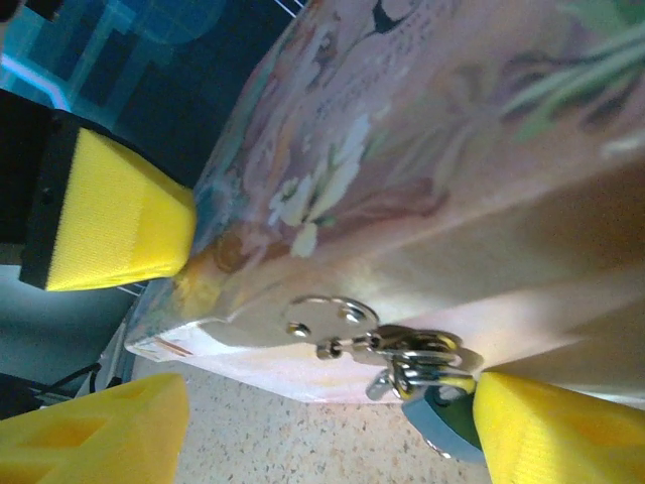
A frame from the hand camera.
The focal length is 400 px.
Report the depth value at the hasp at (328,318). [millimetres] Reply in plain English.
By my estimate, the hasp at (328,318) is 73 millimeters from the camera.
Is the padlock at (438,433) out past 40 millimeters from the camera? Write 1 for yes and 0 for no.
1
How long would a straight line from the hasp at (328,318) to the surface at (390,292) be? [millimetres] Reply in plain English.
The estimated distance from the surface at (390,292) to the hasp at (328,318) is 16 millimeters.
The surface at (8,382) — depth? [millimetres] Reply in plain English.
Seen from the camera, the surface at (8,382) lies at a depth of 401 millimeters.
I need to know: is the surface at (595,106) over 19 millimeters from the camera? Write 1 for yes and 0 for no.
1
